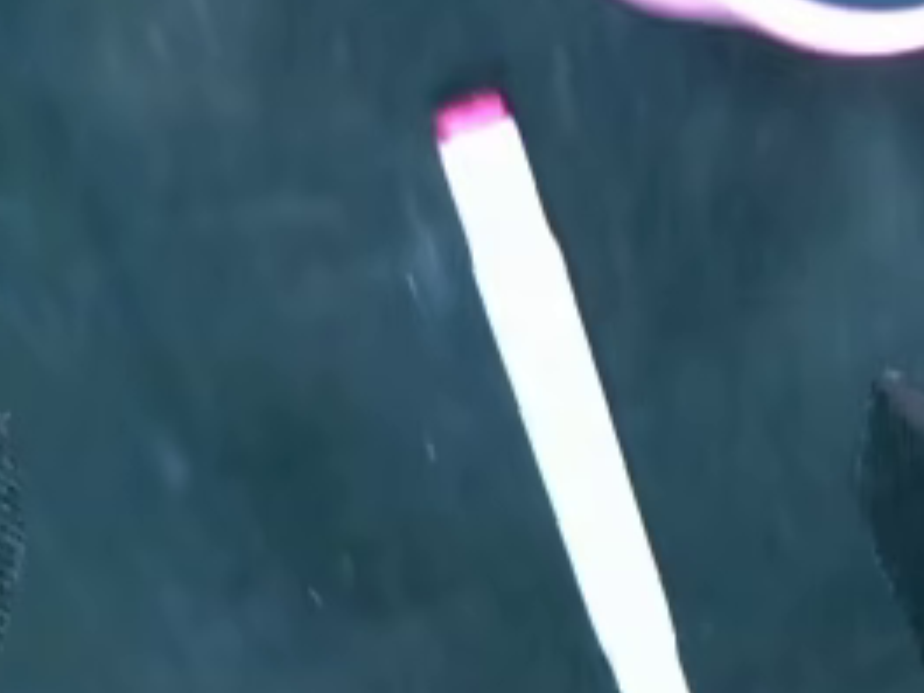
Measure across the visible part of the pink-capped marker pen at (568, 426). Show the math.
Real size ≈ 1.7 cm
Endpoints: (530, 438), (610, 413)
Size in the image = √((610 - 530)² + (438 - 413)²) = 84 px
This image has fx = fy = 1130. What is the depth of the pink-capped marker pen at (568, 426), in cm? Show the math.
Distance = focal length · real size / size in the image = 1130 · 1.7 / 84 = 22.9 cm
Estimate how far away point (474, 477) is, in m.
0.231
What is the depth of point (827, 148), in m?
0.221
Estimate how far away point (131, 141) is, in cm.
19.2
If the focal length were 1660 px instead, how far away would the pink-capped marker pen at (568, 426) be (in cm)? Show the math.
Distance = focal length · real size / size in the image = 1660 · 1.7 / 84 = 33.6 cm
